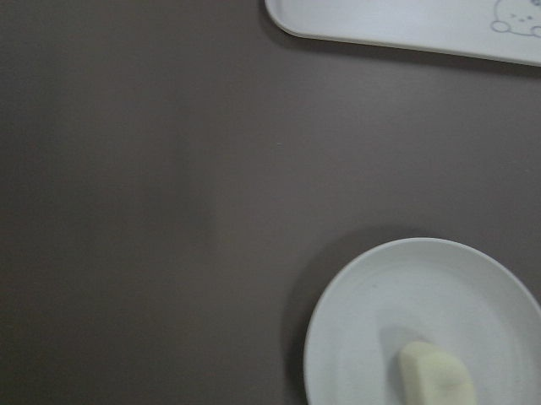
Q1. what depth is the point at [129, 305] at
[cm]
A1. It's 30.5 cm away.

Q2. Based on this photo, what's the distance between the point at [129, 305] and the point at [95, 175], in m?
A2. Close to 0.109 m.

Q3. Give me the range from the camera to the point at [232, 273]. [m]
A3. I'd say 0.315 m.

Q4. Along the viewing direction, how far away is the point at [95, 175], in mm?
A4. 320 mm or so.

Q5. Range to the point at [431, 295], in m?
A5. The depth is 0.319 m.

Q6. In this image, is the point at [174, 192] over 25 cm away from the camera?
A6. Yep.

